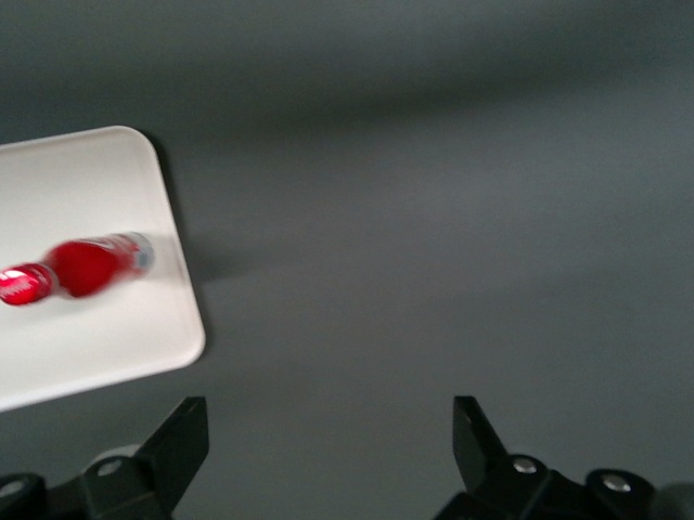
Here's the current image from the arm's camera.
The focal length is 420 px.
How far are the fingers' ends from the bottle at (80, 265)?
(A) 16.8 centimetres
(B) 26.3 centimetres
(B) 26.3 centimetres
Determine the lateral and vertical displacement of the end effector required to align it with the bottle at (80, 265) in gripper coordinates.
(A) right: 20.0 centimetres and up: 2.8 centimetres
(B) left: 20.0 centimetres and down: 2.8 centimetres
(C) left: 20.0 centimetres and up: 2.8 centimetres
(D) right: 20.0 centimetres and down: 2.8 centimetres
(C) left: 20.0 centimetres and up: 2.8 centimetres
